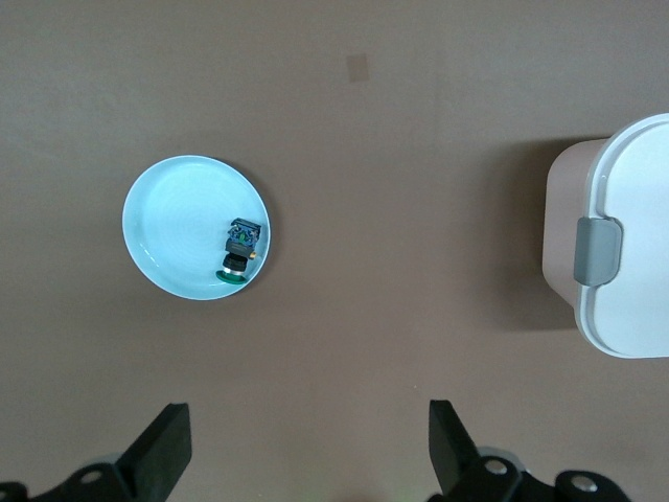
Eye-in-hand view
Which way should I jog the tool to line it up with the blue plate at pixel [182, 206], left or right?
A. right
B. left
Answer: B
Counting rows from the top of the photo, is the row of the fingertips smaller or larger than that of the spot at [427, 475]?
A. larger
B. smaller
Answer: B
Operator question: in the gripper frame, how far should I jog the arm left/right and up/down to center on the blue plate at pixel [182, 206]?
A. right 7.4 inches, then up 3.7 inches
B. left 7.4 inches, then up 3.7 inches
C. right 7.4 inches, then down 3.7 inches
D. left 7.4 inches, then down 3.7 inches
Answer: B
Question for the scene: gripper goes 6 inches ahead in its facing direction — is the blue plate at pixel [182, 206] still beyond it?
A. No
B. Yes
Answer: B
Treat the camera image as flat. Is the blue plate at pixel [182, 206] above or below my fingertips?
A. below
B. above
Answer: B
